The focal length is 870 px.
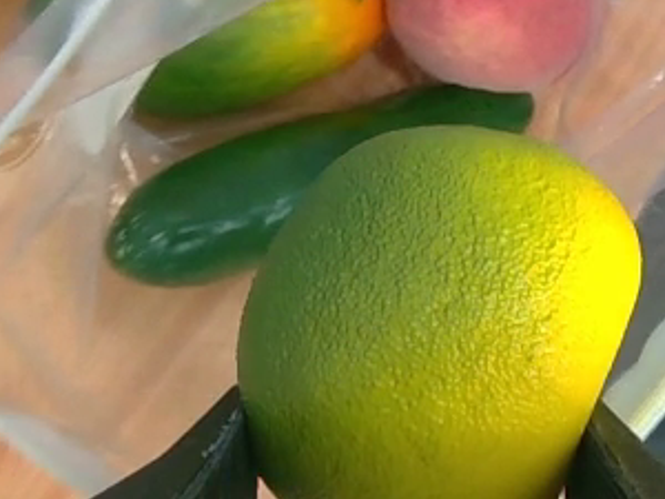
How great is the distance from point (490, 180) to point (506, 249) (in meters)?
0.011

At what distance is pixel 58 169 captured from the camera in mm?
312

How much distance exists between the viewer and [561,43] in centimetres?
28.0

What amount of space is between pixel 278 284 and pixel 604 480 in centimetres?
5.3

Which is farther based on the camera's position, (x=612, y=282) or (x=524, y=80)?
(x=524, y=80)

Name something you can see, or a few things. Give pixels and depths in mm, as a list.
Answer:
- yellow fruit [442, 340]: 111 mm

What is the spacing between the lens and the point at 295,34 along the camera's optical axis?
11.23 inches

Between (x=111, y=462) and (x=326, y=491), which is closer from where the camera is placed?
(x=326, y=491)

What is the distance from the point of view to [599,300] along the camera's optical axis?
0.115m

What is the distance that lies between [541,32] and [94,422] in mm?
195

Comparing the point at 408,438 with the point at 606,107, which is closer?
the point at 408,438

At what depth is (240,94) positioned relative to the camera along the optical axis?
0.977ft

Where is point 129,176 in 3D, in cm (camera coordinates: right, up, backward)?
(-7.1, 2.6, -31.7)

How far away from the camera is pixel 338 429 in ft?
0.377

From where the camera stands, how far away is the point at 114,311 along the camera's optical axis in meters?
0.306

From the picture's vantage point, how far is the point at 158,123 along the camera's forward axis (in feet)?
1.052

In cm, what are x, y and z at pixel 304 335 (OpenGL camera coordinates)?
(-0.4, -1.2, -11.9)

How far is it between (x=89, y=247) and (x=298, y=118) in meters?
0.085
